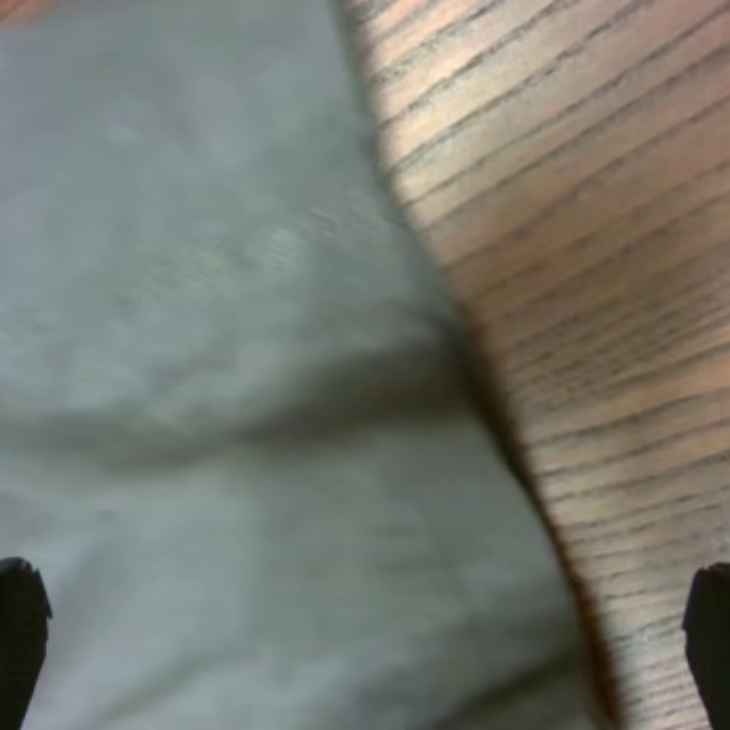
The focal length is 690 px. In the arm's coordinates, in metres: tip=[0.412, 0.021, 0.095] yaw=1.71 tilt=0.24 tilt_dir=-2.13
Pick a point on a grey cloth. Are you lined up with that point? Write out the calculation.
Grey cloth: at (79, 332)
Going straight down, the gripper lands at: (436, 375)
Error right in the image ≈ -0.111 m
Error up in the image ≈ 0.005 m
Image right, in the arm's axes = (cos(yaw), sin(yaw)) = (cos(1.71), sin(1.71)) = (-0.139, 0.990)
Image up, in the arm's axes = (-sin(yaw), cos(yaw)) = (-0.990, -0.139)
Move = error right × image right + error up × image up = -0.111 × (-0.139, 0.990) + 0.005 × (-0.990, -0.139) = (0.010, -0.111) m
Target = tip + move = (0.412, 0.021) + (0.010, -0.111) = (0.422, -0.090) m
Length of the move = √(0.010² + (-0.111)²) = 0.111 m
Lined up (within 0.02 m)? 0.111 ≥ 0.02, so no
